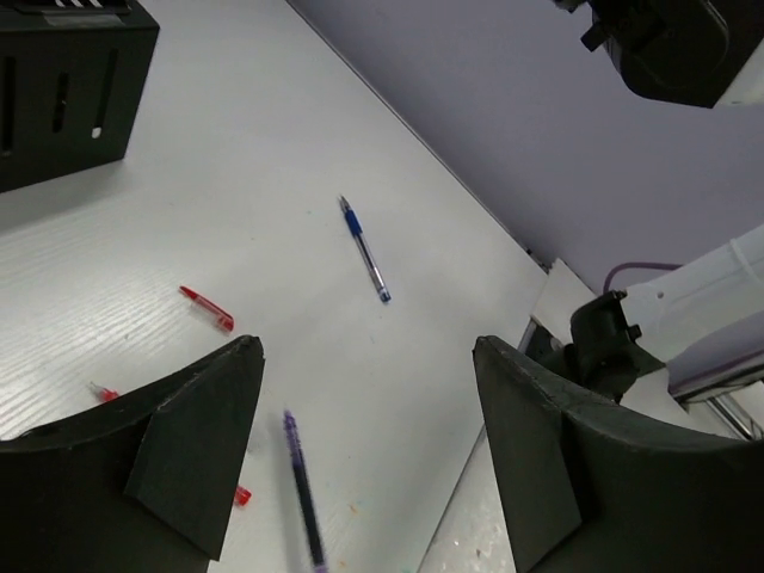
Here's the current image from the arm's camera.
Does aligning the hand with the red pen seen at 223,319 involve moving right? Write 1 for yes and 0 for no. 0
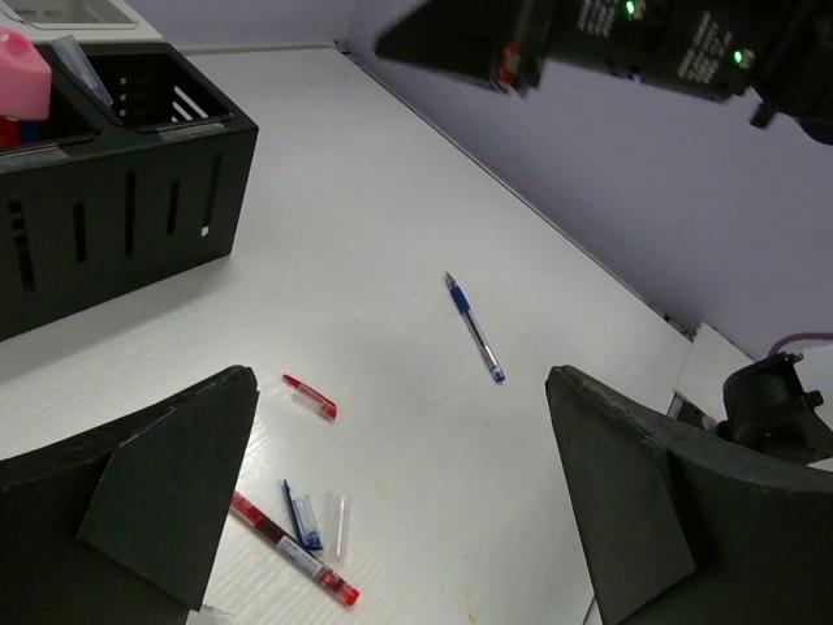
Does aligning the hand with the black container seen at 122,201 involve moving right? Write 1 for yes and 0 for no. 0
